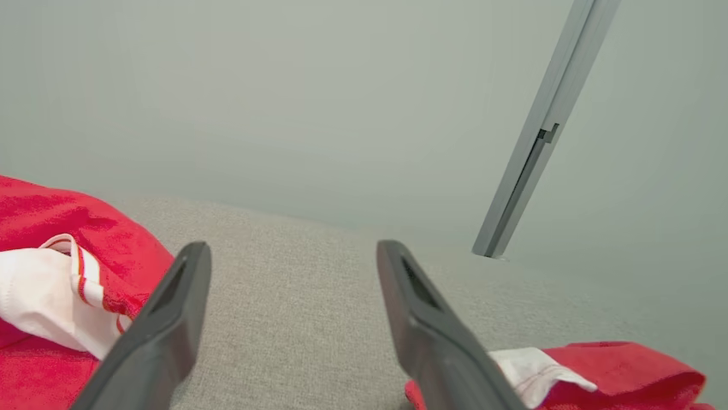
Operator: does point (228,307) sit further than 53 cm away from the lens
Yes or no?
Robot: no
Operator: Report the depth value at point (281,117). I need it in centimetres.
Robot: roughly 59.1 cm
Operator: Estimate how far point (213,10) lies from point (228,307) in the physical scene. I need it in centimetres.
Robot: roughly 41.4 cm
